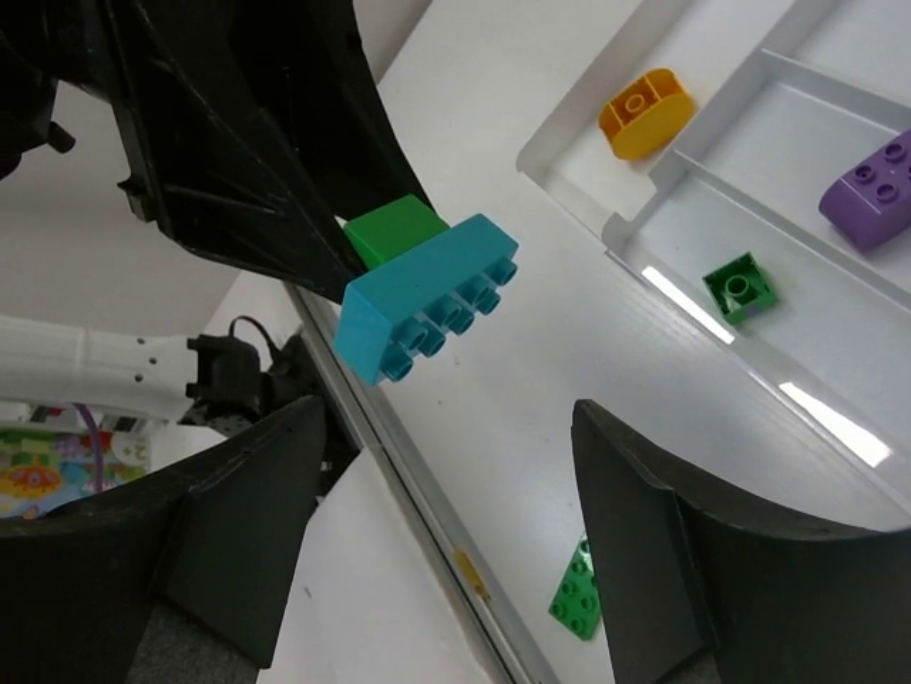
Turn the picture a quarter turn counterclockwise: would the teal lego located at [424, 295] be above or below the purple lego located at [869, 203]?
below

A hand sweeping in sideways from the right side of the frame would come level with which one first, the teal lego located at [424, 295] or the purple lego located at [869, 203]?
the purple lego

